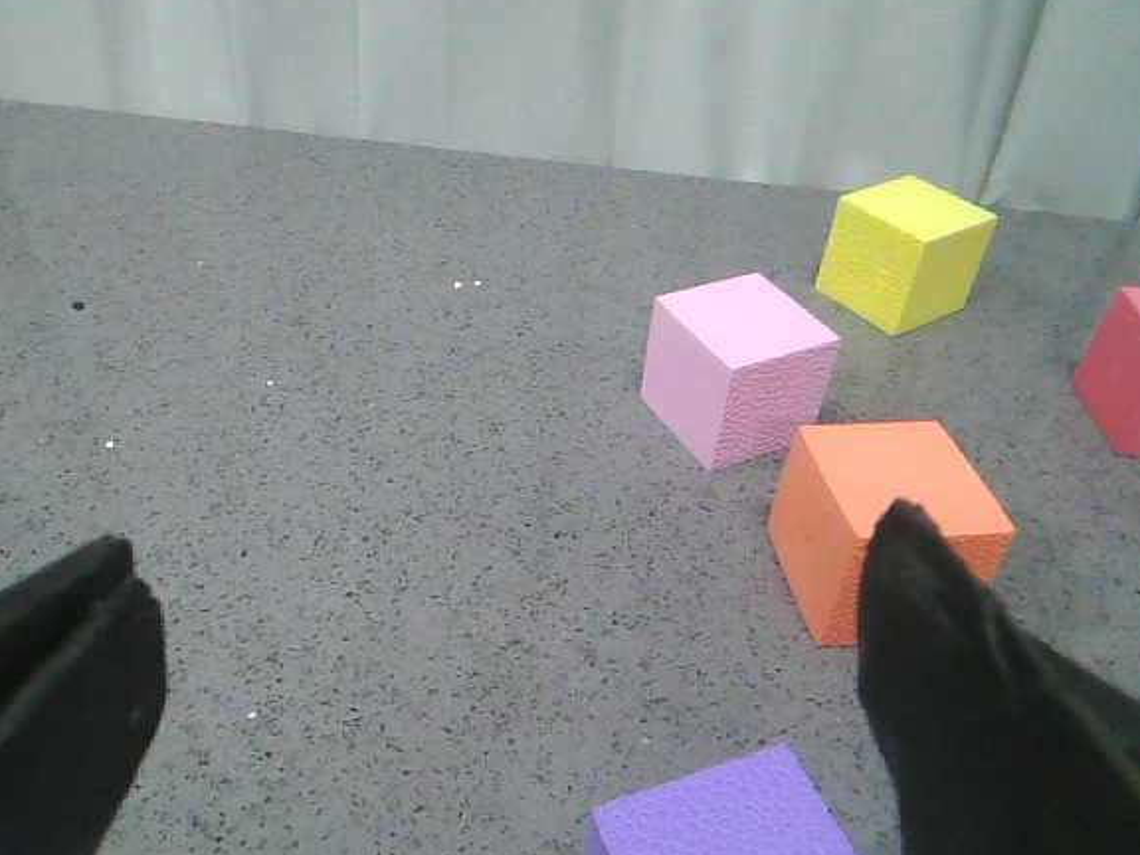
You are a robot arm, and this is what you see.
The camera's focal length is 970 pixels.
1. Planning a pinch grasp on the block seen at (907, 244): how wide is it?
3.4 inches.
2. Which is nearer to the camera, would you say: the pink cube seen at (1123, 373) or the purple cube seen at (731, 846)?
The purple cube.
